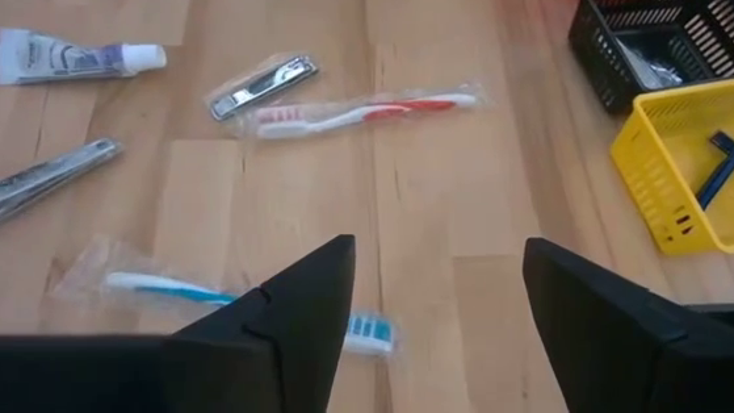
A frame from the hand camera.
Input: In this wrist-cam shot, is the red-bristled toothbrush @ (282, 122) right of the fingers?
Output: nope
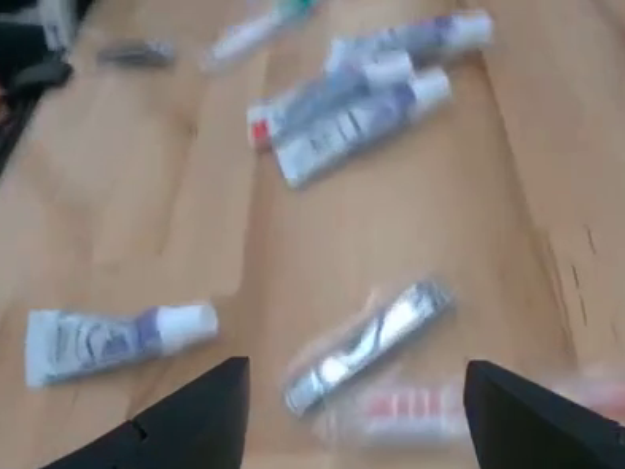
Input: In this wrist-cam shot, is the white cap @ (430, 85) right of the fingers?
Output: yep
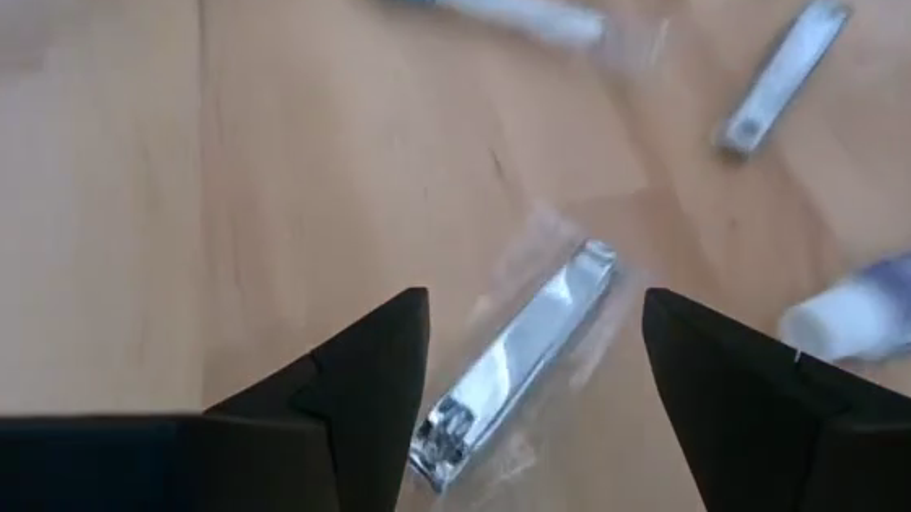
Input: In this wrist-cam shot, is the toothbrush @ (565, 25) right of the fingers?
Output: yep
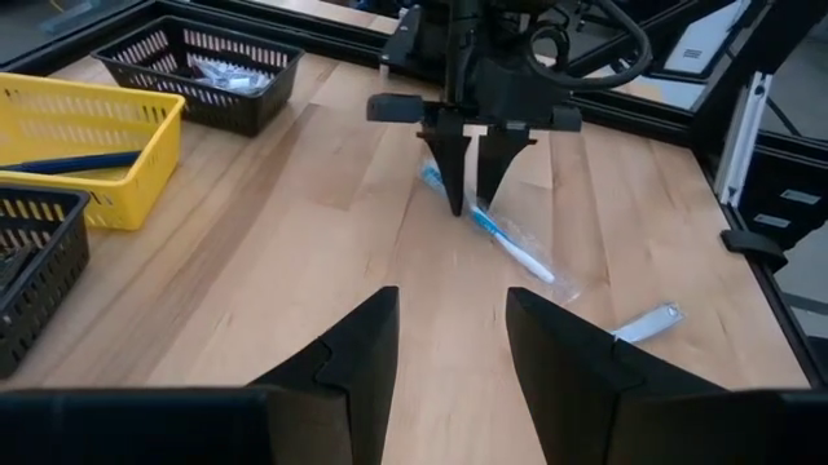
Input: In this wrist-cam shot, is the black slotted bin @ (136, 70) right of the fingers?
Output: nope
